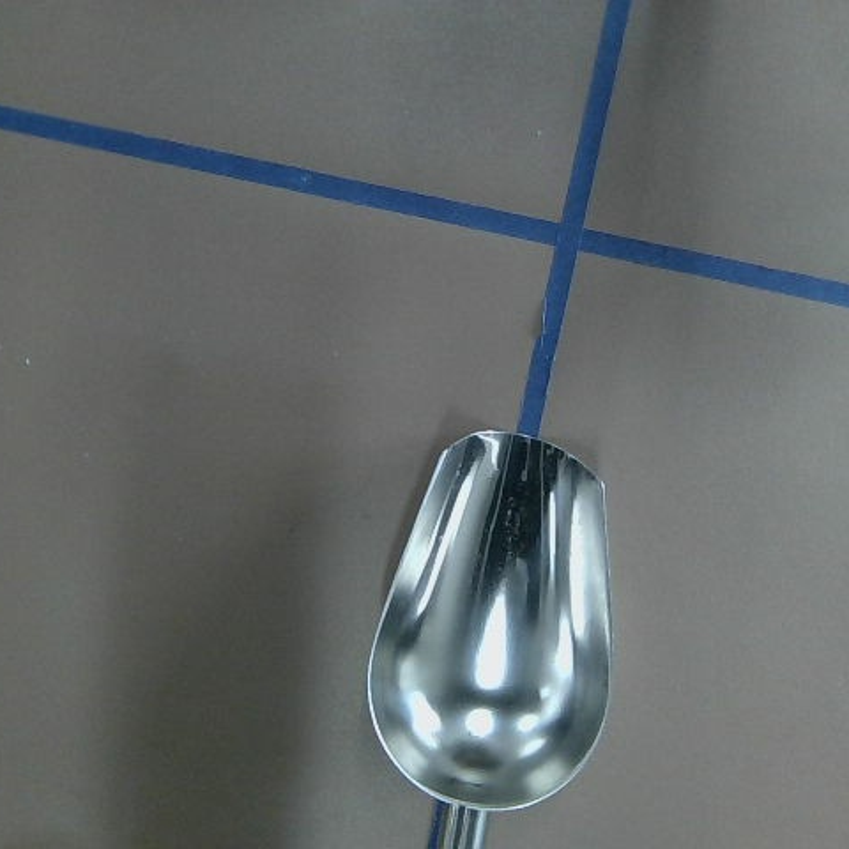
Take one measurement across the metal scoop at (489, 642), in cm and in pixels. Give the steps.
Physical size ≈ 15.2 cm
Endpoints: (489, 432), (489, 810)
Size in pixels = 810 − 432 = 378 px
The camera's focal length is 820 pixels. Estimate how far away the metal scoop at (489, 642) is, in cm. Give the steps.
Distance from the camera = focal length × physical size ÷ size in pixels = 820 × 15.2 ÷ 378 = 33.0 cm
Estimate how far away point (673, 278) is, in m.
0.361
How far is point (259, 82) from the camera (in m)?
0.355
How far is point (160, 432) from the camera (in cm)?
35.8
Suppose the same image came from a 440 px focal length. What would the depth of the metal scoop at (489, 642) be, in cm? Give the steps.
Distance from the camera = focal length × physical size ÷ size in pixels = 440 × 15.2 ÷ 378 = 17.7 cm
